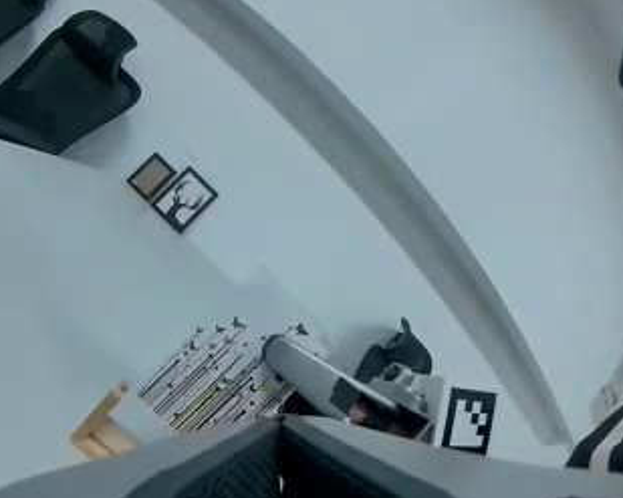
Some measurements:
Q1. hey which is further back, the surface at (85,218) or the surface at (410,220)
A1. My answer is the surface at (410,220).

Q2. need distance the surface at (410,220) to the surface at (509,83)
A2. Just about 66.9 cm.

Q3. Judge whether the surface at (509,83) lies more than 220 cm away from the camera. True or false?
A3. False

Q4. Work out how far the surface at (234,214) is from the camera's viewpoint.
A4. The surface at (234,214) sits about 103.3 cm away.

Q5. What's the distance from my viewpoint to the surface at (353,218)?
A5. About 109.2 cm.

